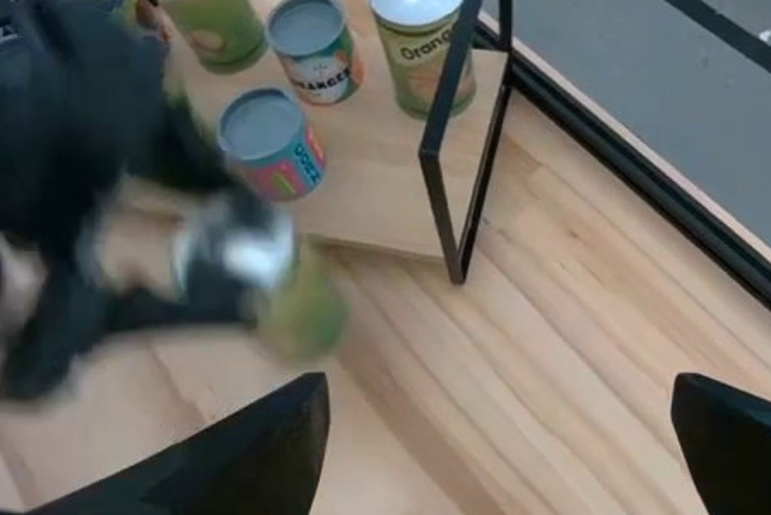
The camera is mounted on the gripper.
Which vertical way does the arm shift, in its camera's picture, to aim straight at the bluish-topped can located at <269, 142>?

Up

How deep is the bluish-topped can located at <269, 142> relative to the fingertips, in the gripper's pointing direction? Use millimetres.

316 millimeters

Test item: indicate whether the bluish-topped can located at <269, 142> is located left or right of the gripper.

Left

